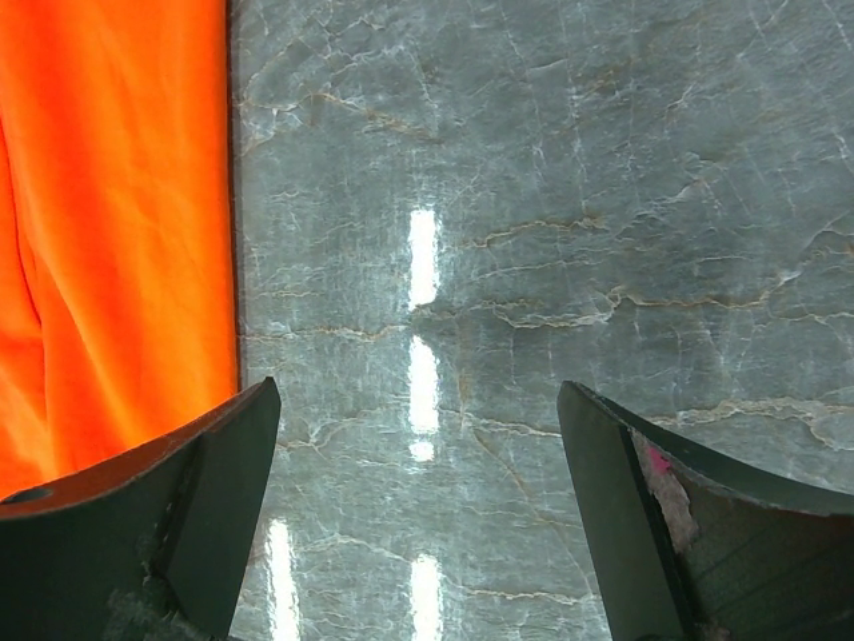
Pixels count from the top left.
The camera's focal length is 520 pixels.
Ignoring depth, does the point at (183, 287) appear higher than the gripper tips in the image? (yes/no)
Yes
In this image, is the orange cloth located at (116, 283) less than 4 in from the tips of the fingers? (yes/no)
No
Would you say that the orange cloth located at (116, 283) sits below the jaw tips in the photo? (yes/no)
No
